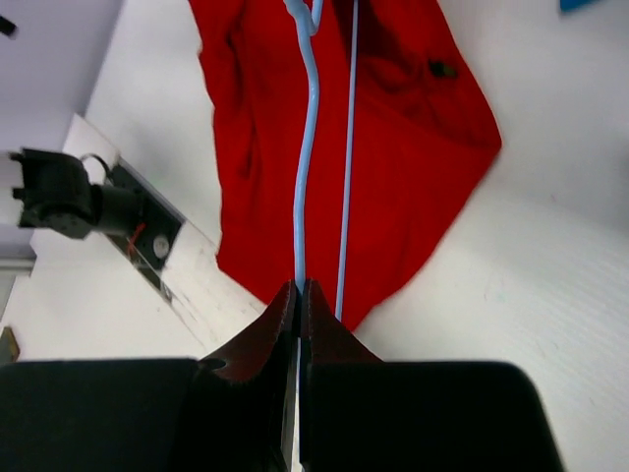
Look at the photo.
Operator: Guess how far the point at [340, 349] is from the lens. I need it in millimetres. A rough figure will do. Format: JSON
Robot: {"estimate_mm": 82}
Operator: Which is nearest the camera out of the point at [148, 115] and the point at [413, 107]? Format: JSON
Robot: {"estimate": "point at [413, 107]"}
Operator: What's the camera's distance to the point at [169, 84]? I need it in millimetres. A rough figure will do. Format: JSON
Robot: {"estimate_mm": 525}
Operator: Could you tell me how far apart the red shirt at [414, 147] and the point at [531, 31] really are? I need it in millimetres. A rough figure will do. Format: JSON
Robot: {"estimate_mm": 111}
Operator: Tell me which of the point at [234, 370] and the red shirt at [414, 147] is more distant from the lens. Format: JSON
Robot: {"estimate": "red shirt at [414, 147]"}
